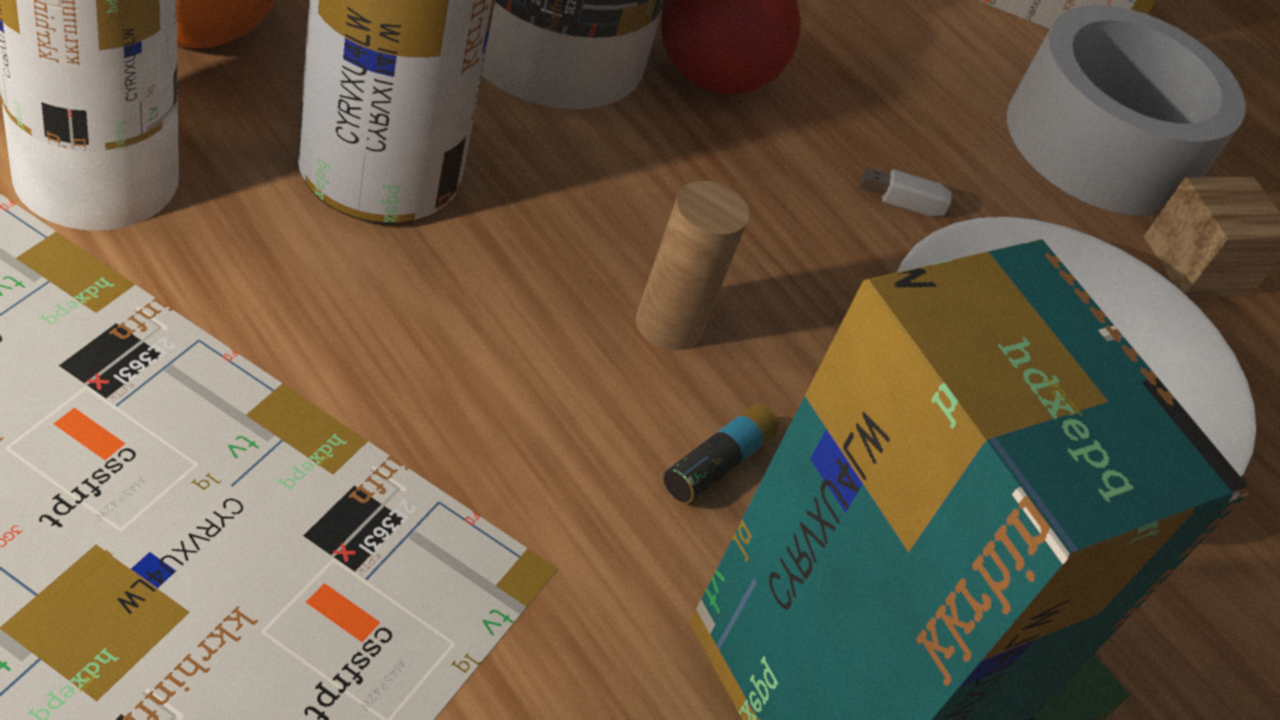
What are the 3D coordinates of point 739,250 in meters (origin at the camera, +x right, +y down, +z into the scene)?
(0.042, -0.046, 0.605)

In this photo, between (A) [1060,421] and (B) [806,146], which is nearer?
(A) [1060,421]

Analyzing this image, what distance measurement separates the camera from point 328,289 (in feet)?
1.76

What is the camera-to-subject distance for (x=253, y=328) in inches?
20.39

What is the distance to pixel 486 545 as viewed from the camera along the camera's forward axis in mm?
481

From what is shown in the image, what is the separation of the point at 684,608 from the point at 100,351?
221 mm

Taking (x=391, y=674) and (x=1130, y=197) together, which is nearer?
(x=391, y=674)

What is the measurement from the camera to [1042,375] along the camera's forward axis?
34.6 cm

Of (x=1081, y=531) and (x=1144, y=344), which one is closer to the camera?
(x=1081, y=531)

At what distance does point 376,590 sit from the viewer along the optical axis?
0.46 meters

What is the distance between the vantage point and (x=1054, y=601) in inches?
13.15

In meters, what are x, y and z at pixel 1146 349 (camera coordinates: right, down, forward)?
(0.218, -0.005, 0.612)

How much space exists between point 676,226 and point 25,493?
0.24 m

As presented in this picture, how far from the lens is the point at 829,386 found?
377 mm

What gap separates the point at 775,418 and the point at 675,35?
0.20m

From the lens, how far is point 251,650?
438 mm

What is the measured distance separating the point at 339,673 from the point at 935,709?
0.18m

